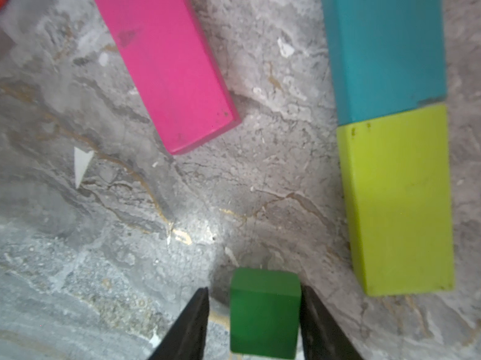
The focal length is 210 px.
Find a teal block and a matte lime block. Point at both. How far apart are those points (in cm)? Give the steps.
Teal block: at (386, 42), depth ~ 6.3 cm
Matte lime block: at (394, 149), depth ~ 6.8 cm
Gap in the image plane ~ 3.0 cm
Depth gap = 6.8 - 6.3 = 0.5 cm
Straight-line distance = sqrt(gap in the image plane**2 + depth gap**2) = sqrt(3.0**2 + 0.5**2) = 3.0 cm
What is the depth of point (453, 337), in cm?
9.3
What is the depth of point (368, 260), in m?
0.076
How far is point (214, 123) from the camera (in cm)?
7.3
